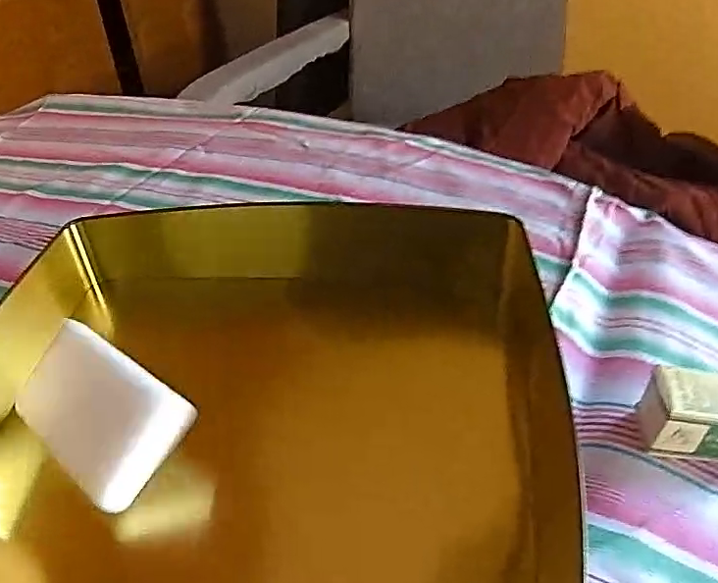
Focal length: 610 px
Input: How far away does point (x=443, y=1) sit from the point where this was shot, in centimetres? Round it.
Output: 94 cm.
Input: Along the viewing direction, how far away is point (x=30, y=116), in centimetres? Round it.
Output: 72 cm.
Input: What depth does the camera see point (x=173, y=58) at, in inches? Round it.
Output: 51 in.
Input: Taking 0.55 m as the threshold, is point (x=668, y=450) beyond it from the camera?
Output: No.
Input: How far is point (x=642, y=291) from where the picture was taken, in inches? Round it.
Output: 15 in.
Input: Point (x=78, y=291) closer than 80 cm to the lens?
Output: Yes.
